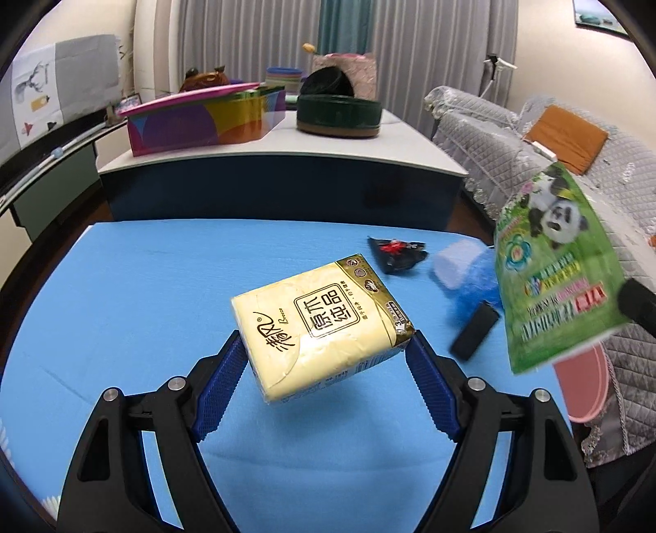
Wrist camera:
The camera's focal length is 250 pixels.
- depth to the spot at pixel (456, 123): 112.7 cm.
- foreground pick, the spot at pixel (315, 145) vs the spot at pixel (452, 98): The spot at pixel (315, 145).
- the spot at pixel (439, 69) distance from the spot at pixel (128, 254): 232.5 cm.
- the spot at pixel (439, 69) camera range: 145.2 cm.
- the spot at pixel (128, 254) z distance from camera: 27.2 cm.
